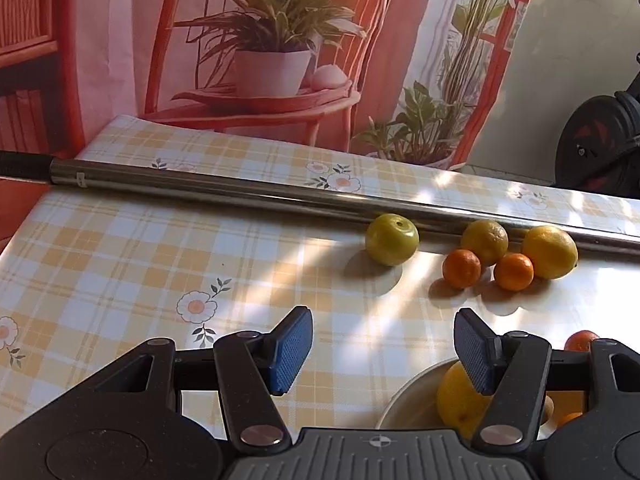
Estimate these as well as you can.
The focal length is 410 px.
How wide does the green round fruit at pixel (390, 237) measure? roughly 5 centimetres
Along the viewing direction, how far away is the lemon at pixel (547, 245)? roughly 38 centimetres
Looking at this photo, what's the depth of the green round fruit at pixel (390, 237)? roughly 34 centimetres
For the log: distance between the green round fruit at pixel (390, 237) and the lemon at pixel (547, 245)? roughly 16 centimetres
